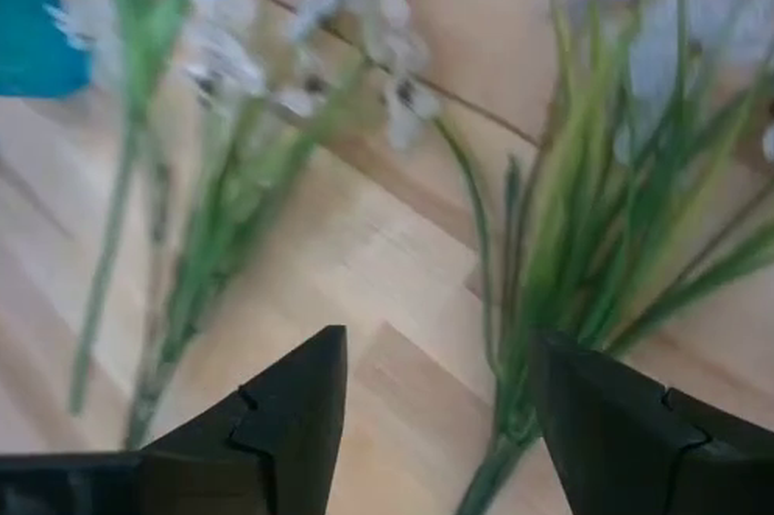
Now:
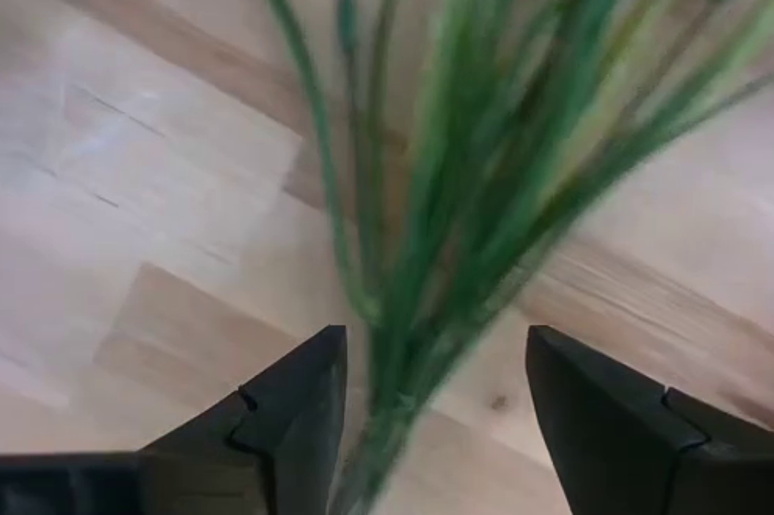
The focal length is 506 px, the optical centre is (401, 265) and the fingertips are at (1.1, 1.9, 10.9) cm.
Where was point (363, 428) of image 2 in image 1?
[484, 459]
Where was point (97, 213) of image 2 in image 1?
[365, 290]
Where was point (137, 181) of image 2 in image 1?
[387, 274]
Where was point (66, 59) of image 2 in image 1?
[362, 206]
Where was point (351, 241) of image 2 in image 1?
[494, 320]
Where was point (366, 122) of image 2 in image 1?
[515, 245]
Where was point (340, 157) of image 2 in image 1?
[498, 267]
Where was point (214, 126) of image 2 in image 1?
[429, 245]
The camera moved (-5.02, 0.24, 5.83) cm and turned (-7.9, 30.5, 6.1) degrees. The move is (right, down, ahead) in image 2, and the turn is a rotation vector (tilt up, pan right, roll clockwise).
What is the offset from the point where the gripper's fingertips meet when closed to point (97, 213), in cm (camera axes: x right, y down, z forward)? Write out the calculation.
Same point in image 1: (365, 290)
Lens distortion: small
Without the rotation = (365, 290) rotated by (7.9, -30.5, -6.1) degrees = (52, 238)
Disparity in x = 52 - 97 = -45 px
Pixels from centre = 52 - 401 = -349 px
Depth = (focal length * move right - pixels from centre * move ahead) / disparity = (506 * (-5.02) - (-349) * 5.83) / (-45) = (-2540.12 - (-2034.67)) / (-45) = -505.45 / (-45) = 11.2 cm
Right of the camera = (x - centre x) * depth / focal length = (97 - 401) * 11.2 / 506 = -6.7 cm
Down from the camera = (y - centre y) * depth / focal length = (213 - 265) * 11.2 / 506 = -1.2 cm
From the fingertips = (right, down, depth) - fingertips = (-6.7, -1.2, 11.2) - (1.1, 1.9, 10.9) = (-7.8, -3.1, 0.3) cm
Would closing now pinch that exact spot? no
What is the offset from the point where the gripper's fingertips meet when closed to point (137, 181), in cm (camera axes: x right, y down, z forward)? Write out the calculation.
Same point in image 1: (387, 274)
Lens distortion: small
Without the rotation = (387, 274) rotated by (7.9, -30.5, -6.1) degrees = (80, 216)
Disparity in x = 80 - 137 = -57 px
Pixels from centre = 80 - 401 = -321 px
Depth = (focal length * move right - pixels from centre * move ahead) / disparity = (506 * (-5.02) - (-321) * 5.83) / (-57) = (-2540.12 - (-1871.43)) / (-57) = -668.69 / (-57) = 11.7 cm
Right of the camera = (x - centre x) * depth / focal length = (137 - 401) * 11.7 / 506 = -6.1 cm
Down from the camera = (y - centre y) * depth / focal length = (181 - 265) * 11.7 / 506 = -1.9 cm
From the fingertips = (right, down, depth) - fingertips = (-6.1, -1.9, 11.7) - (1.1, 1.9, 10.9) = (-7.2, -3.8, 0.8) cm
Would closing now pinch that exact spot? no
